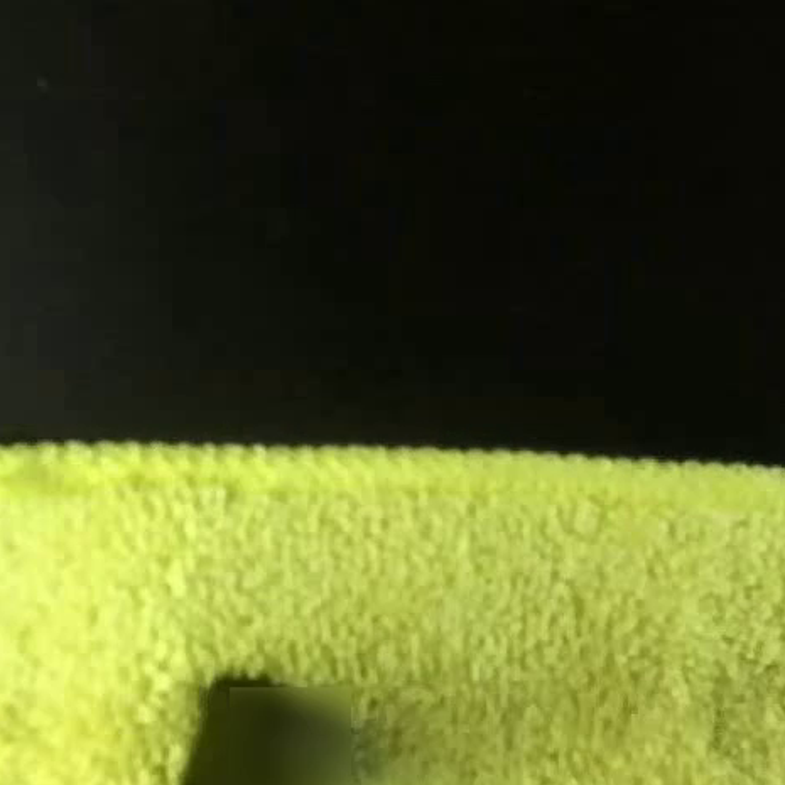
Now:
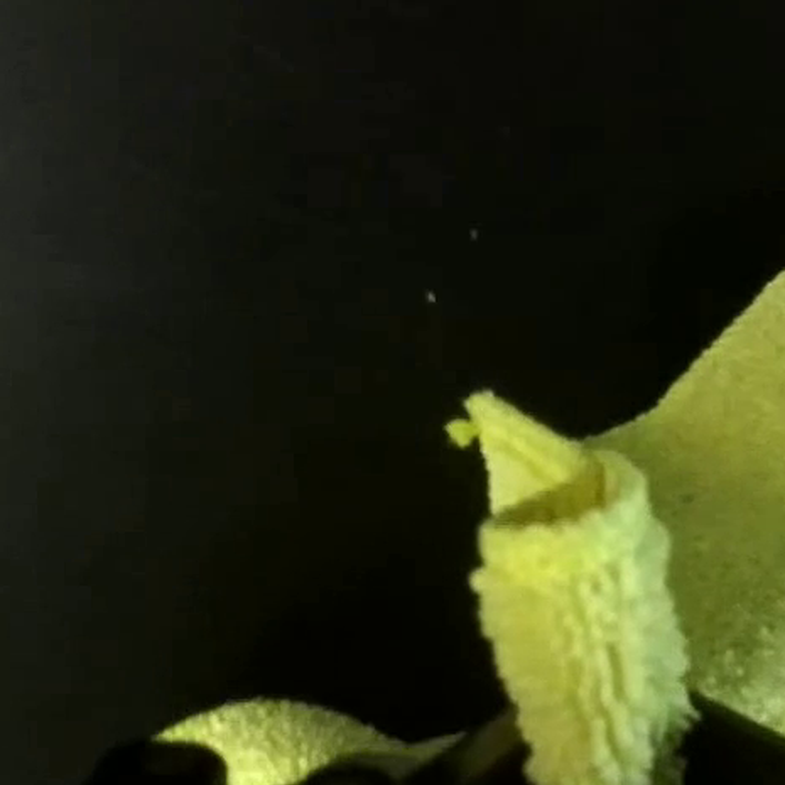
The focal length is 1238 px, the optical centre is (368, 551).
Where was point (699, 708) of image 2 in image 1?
on the gripper
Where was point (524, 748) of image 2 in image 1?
on the gripper
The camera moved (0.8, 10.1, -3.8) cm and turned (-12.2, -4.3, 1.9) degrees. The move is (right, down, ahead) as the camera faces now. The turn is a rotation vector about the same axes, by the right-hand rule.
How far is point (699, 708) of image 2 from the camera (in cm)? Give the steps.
Same point in image 1: it moves with the camera, so can't triangulate
Depth by eye ≈ 15.2 cm
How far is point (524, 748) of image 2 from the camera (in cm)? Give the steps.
Same point in image 1: it moves with the camera, so can't triangulate
Depth by eye ≈ 13.7 cm
